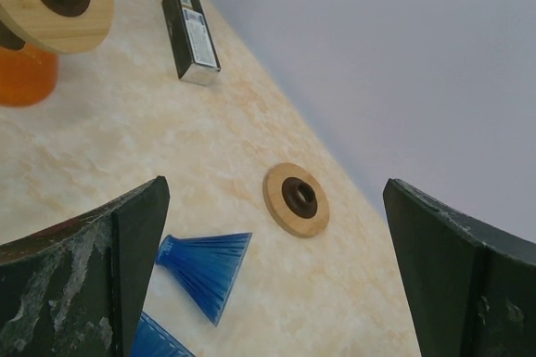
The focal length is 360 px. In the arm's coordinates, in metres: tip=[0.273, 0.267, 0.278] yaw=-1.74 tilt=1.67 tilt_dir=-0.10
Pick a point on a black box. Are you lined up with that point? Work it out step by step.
Black box: at (194, 50)
Spot straight below the gripper: (81, 350)
Error right in the image ≈ -0.006 m (measured parallel to the ground, though from here the point appears right of the landing spot)
Error up in the image ≈ 0.389 m
Image right, in the arm's axes = (cos(yaw), sin(yaw)) = (cos(-1.74), sin(-1.74)) = (-0.168, -0.986)
Image up, in the arm's axes = (-sin(yaw), cos(yaw)) = (0.986, -0.168)
Move = error right × image right + error up × image up = -0.006 × (-0.168, -0.986) + 0.389 × (0.986, -0.168) = (0.385, -0.059) m
Target = tip + move = (0.273, 0.267) + (0.385, -0.059) = (0.658, 0.208) m
Distance to move = √(0.385² + (-0.059)²) = 0.389 m
Lined up (within 0.02 m)? 0.389 ≥ 0.02, so no
